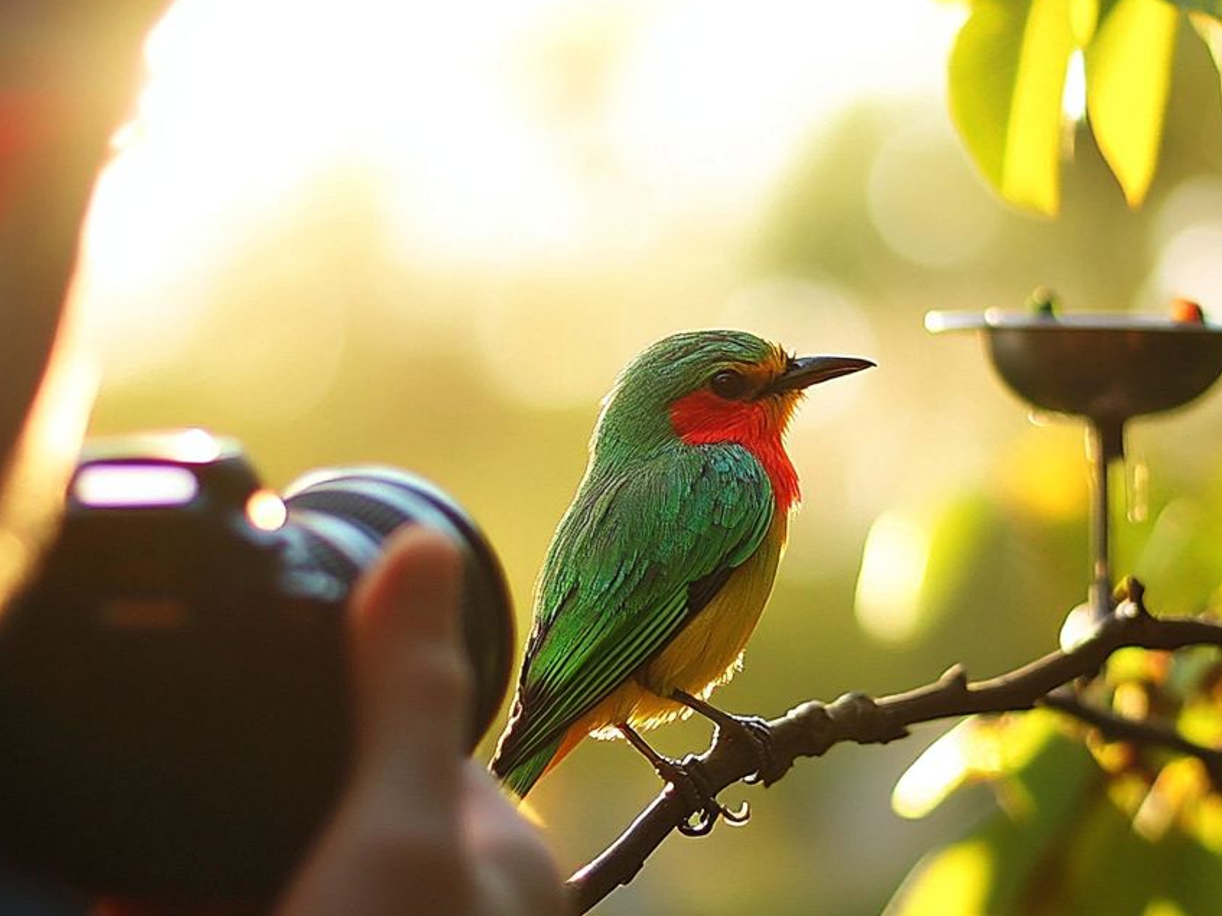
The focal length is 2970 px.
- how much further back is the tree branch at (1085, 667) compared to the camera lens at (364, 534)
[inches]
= 8.2
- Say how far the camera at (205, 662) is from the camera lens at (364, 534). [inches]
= 2.9
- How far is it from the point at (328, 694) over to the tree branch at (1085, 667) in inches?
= 12.8
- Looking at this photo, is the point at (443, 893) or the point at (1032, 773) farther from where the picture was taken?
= point at (1032, 773)
